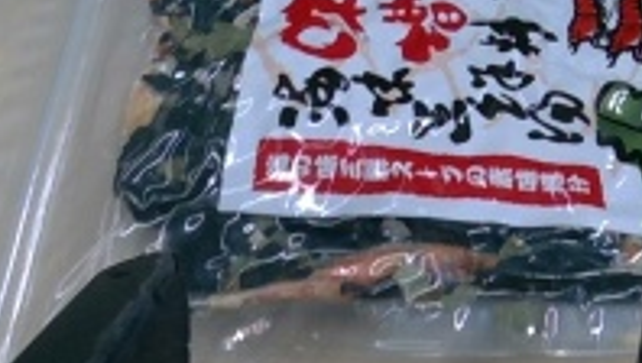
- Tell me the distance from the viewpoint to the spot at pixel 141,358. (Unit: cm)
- 7.7 centimeters.
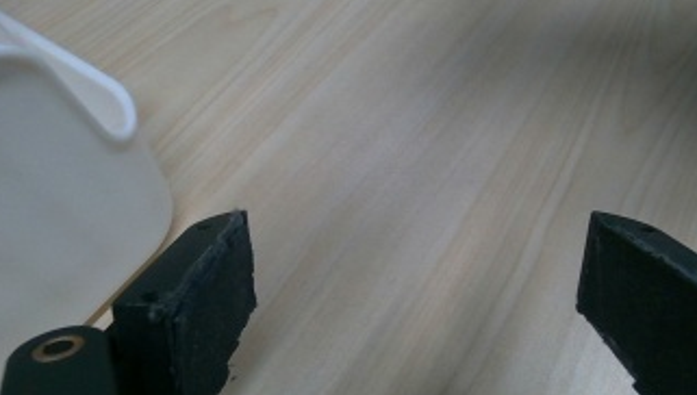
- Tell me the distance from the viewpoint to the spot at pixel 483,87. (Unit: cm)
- 19.9 centimeters.
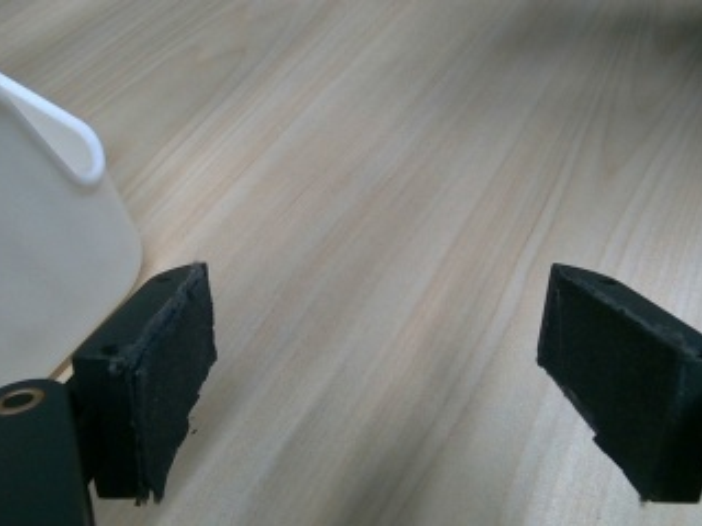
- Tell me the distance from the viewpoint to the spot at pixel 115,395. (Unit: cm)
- 6.0 centimeters.
